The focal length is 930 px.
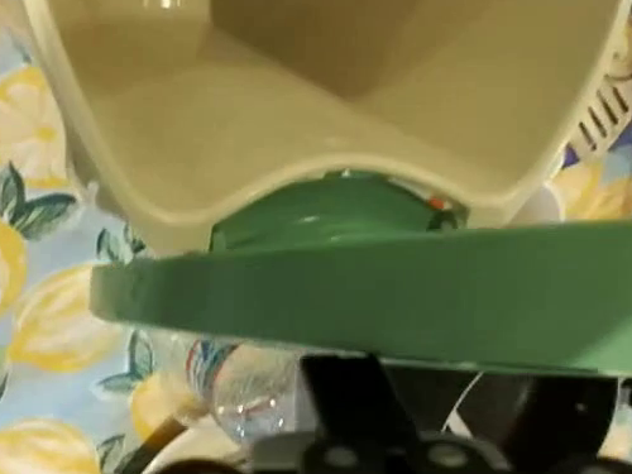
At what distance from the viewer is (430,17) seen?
0.473 m

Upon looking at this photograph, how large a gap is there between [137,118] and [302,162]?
0.230ft

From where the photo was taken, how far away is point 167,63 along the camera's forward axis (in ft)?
1.471

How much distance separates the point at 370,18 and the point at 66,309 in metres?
0.248

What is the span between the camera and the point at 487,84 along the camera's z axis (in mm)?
431

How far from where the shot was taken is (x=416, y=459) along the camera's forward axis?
0.426 feet

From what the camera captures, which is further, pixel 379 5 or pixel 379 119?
pixel 379 5

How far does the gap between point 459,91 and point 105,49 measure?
0.174 metres

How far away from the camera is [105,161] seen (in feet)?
0.989

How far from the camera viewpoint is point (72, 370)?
1.903 ft

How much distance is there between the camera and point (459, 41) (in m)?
0.454

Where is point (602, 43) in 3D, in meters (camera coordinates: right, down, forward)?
(0.111, -0.076, 0.397)

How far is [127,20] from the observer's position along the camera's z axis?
19.77 inches

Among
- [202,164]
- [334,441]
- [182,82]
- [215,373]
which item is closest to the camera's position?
[334,441]

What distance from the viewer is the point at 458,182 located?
0.377m

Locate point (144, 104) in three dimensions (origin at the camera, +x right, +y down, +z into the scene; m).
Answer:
(-0.070, -0.054, 0.377)

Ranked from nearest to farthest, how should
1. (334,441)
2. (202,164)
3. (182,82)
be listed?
(334,441) < (202,164) < (182,82)

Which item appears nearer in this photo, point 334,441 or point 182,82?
point 334,441

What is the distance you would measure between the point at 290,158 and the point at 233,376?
15.9 cm

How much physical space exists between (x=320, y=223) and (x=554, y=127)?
109 millimetres

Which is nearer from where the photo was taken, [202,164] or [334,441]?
[334,441]

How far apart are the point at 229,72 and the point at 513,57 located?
0.124m

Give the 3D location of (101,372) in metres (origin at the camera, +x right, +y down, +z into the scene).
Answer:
(-0.140, 0.089, 0.591)
